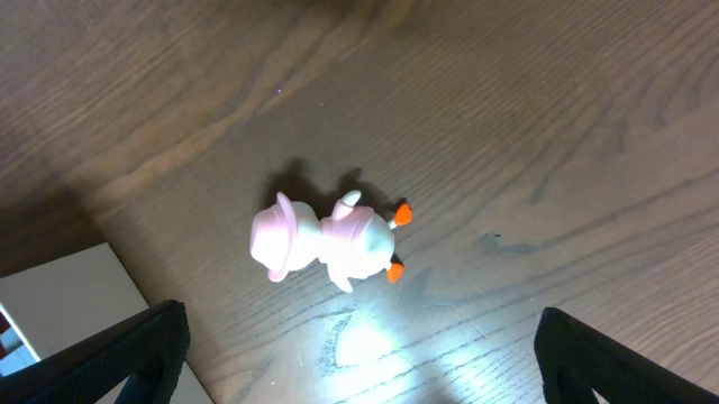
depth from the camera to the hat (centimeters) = 26
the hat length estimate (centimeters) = 5
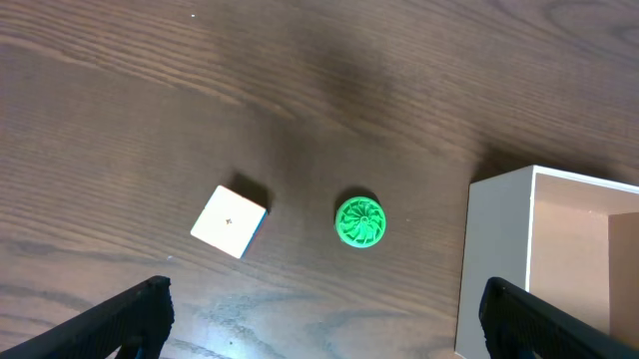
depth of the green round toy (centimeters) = 33
